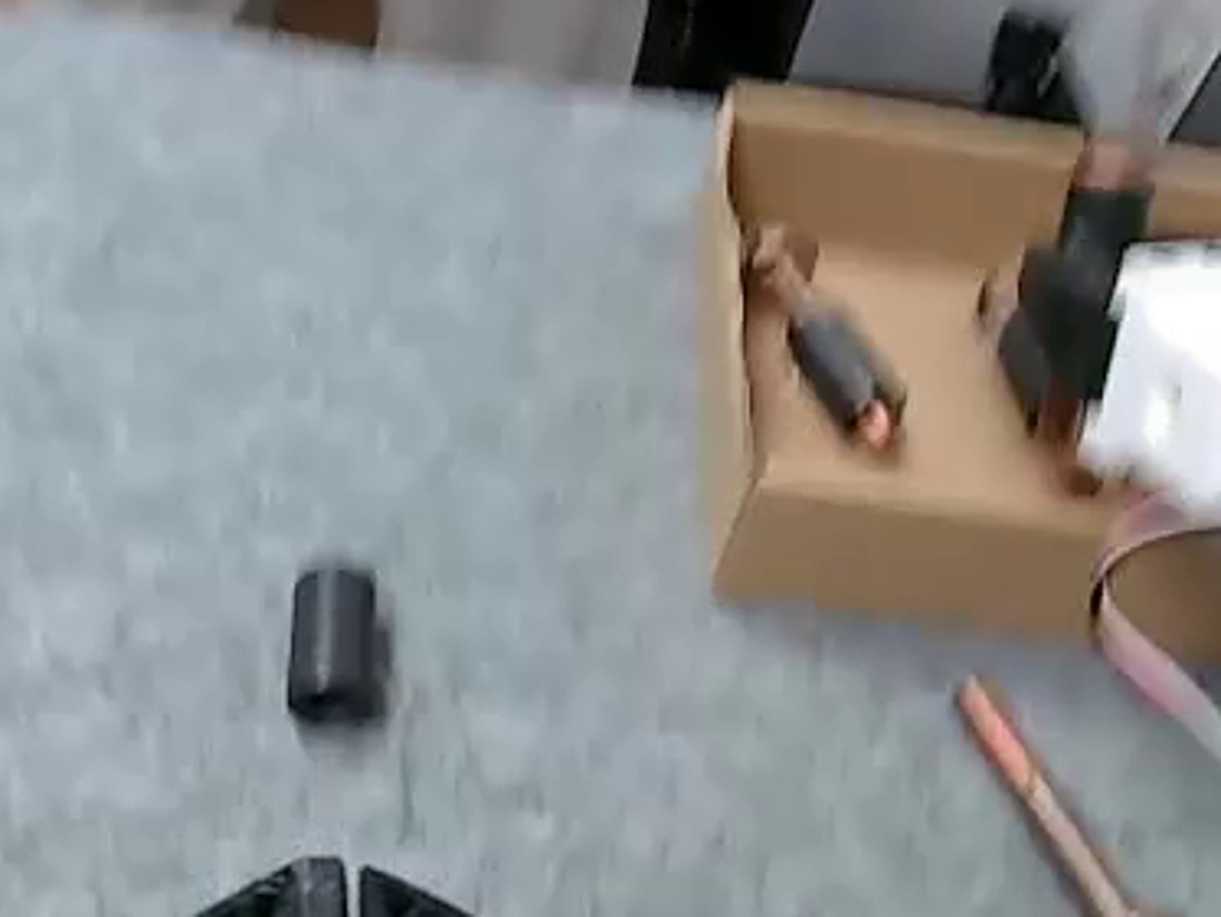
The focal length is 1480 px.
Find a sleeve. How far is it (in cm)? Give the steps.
Position in the image: (332, 640)
Opposite edges: (340, 561), (340, 725)
Apparent size = 725 - 561 = 164 px
Physical size ≈ 3.5 cm
Distance = focal length · physical size / apparent size = 1480 · 3.5 / 164 = 31.6 cm
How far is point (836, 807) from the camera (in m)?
0.307
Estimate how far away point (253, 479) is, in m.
0.367
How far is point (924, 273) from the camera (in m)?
0.425
